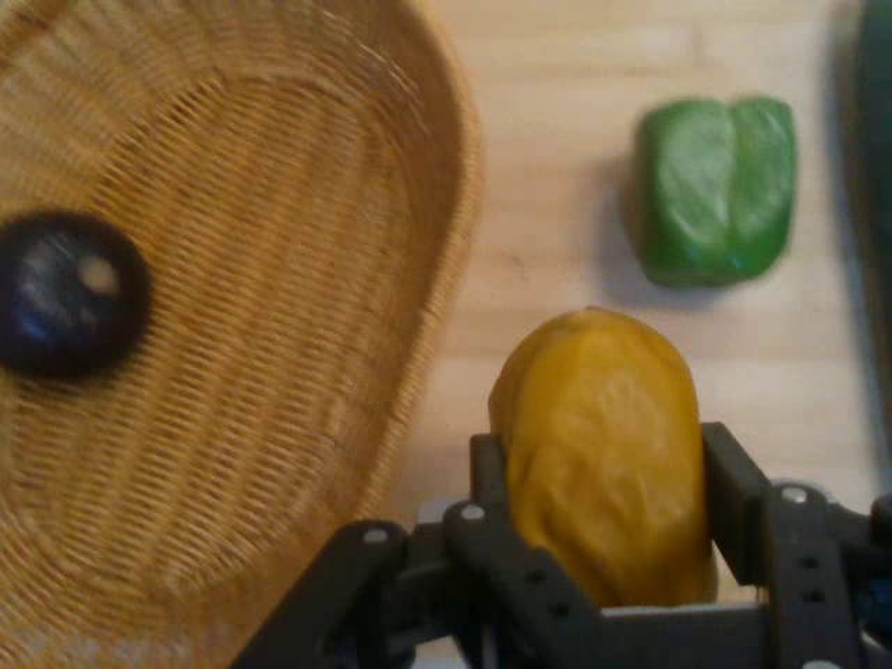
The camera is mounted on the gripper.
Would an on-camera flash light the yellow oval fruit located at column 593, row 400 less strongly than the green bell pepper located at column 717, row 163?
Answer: no
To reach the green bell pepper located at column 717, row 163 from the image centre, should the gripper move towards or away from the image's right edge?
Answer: towards
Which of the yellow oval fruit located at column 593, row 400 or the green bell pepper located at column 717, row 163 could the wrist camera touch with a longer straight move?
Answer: the green bell pepper
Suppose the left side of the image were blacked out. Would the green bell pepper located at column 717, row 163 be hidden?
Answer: no
